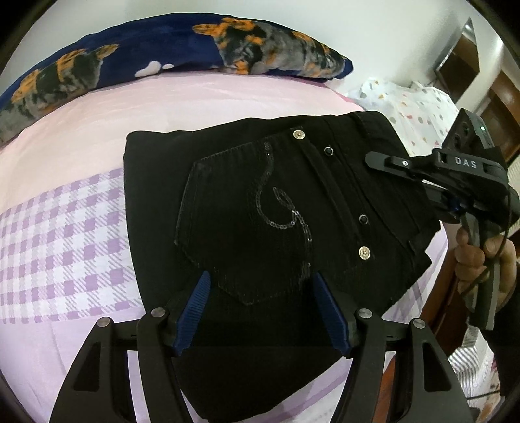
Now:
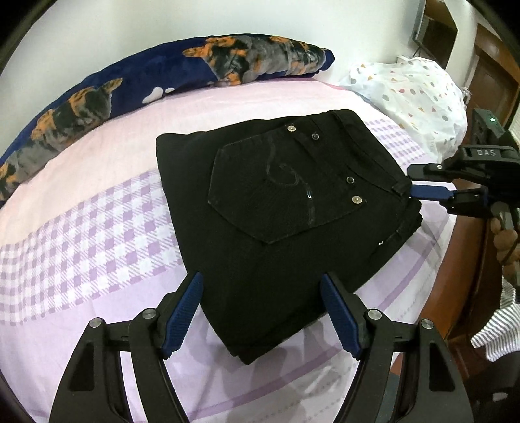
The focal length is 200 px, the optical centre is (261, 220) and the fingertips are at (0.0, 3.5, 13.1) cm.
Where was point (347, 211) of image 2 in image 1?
[349, 268]
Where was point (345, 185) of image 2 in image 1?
[355, 227]
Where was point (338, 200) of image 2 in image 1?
[342, 249]
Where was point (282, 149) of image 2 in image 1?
[283, 168]
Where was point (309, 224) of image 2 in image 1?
[300, 283]
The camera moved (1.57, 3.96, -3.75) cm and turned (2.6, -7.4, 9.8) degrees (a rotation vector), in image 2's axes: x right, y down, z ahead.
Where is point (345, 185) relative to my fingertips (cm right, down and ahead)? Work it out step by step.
Match in image 1: (355, 227)
Lens distortion: small
Without the rotation = (355, 227) rotated by (-2.6, 7.4, -9.8) degrees = (389, 217)
Shift in x = 389 − 345 = 44 px
Pixels from centre = 389 − 261 = 128 px
Depth = (focal length × move right − pixels from centre × move ahead) ÷ shift = (200 × 1.57 − 128 × (-3.75)) ÷ 44 = (314 − (-480)) ÷ 44 = 794 ÷ 44 = 18.0 cm
Right of the camera ≈ 8.1 cm
Down from the camera ≈ -3.4 cm
Offset = (right, down, depth) − fingertips = (8.1, -3.4, 18.0) − (0.0, 3.5, 13.1) = (8.1, -6.9, 4.9) cm
Is that point where the fingertips would close? no
